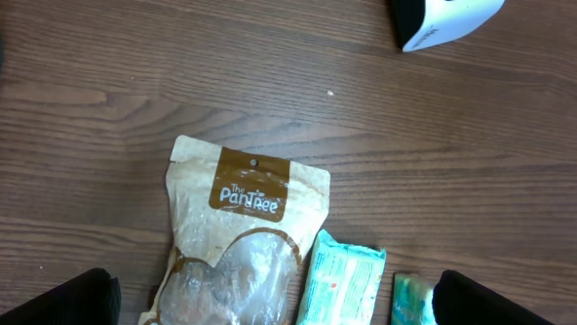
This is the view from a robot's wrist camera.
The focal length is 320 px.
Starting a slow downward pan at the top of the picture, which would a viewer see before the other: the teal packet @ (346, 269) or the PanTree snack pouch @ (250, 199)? The PanTree snack pouch.
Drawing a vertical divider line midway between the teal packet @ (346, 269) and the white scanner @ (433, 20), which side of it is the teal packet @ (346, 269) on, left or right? Left.
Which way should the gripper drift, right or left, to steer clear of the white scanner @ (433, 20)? Left.
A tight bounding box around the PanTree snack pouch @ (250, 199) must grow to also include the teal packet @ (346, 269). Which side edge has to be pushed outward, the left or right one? Right.
